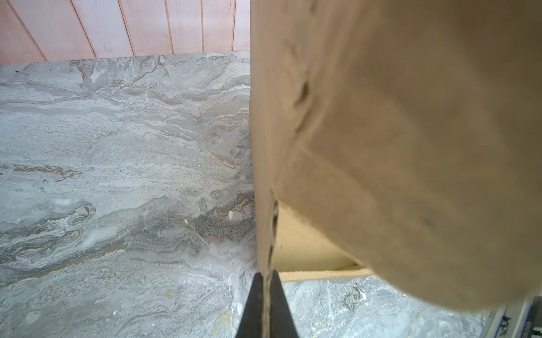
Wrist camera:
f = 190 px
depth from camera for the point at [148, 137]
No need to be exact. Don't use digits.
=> twelve inches
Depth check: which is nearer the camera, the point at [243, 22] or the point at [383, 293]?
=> the point at [383, 293]
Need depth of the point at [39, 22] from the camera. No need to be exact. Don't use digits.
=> twelve inches
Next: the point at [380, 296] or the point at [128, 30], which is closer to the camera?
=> the point at [380, 296]
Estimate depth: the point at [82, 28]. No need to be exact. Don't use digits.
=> thirteen inches
